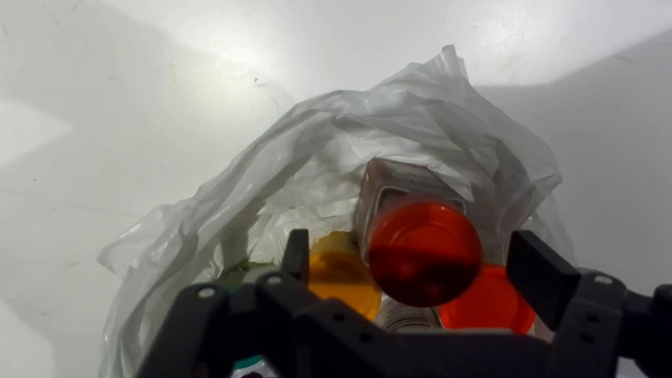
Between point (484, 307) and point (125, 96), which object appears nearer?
point (484, 307)

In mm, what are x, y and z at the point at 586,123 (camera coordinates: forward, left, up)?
(238, -154, 42)

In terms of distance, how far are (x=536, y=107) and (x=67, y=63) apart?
0.29m

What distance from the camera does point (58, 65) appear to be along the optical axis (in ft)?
0.80

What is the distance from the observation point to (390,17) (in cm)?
22.8

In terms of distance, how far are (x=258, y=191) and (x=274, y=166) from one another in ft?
0.06

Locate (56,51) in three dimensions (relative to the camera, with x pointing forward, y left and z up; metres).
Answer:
(0.243, 0.177, 0.088)

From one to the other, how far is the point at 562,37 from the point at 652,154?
0.10 meters

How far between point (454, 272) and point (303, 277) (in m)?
0.06

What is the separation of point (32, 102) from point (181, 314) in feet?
0.78

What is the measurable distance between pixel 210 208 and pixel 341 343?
5.39 inches

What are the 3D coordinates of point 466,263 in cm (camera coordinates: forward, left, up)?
(14.7, -4.9, -2.8)

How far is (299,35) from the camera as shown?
233 millimetres

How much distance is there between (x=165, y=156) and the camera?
255 millimetres

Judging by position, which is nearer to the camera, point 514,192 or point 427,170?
point 514,192

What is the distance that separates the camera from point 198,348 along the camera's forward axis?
87 mm

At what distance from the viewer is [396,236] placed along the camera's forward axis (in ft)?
0.48

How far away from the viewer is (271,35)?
9.20 inches

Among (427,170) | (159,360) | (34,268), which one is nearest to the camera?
(159,360)

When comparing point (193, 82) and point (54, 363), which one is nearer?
point (193, 82)

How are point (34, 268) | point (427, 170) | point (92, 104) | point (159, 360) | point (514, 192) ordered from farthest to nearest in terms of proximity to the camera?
point (34, 268), point (92, 104), point (427, 170), point (514, 192), point (159, 360)

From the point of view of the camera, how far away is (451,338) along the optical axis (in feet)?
0.31

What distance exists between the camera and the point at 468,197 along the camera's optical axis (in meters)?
0.23
